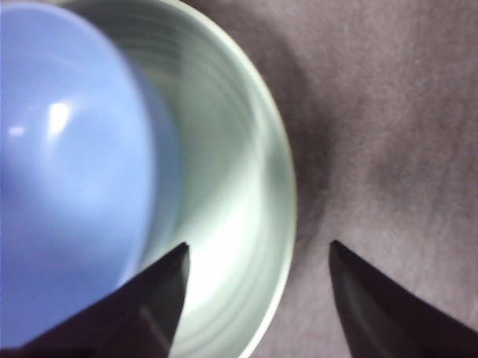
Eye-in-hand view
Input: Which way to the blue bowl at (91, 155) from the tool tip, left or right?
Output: Left.
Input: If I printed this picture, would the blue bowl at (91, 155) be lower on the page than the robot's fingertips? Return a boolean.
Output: False.
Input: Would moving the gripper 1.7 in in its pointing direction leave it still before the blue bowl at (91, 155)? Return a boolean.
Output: True
